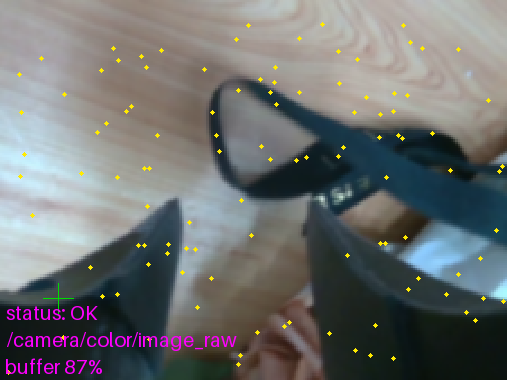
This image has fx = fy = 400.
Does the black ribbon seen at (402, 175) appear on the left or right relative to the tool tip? right
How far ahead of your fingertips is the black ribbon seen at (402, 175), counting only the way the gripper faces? approximately 1.6 inches
